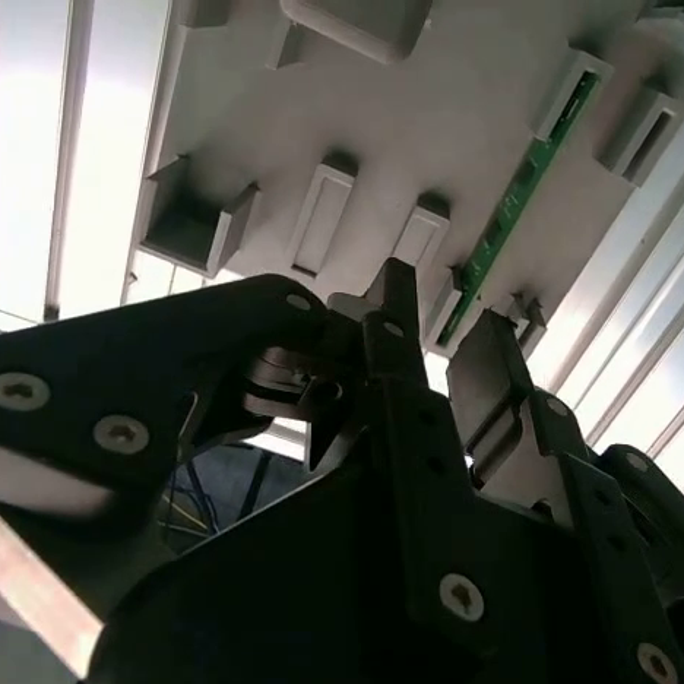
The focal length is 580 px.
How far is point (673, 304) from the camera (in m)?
0.302
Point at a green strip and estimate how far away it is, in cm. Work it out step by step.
Location: (540, 157)
Opposite edges: (460, 295), (588, 72)
Span in pixels = √((588 - 460)² + (295 - 72)²) = 257 px
Real span ≈ 10.9 cm
Depth = focal length × real span / span in pixels = 580 × 10.9 / 257 = 24.6 cm
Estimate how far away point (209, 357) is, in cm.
9.0
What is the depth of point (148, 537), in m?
0.070
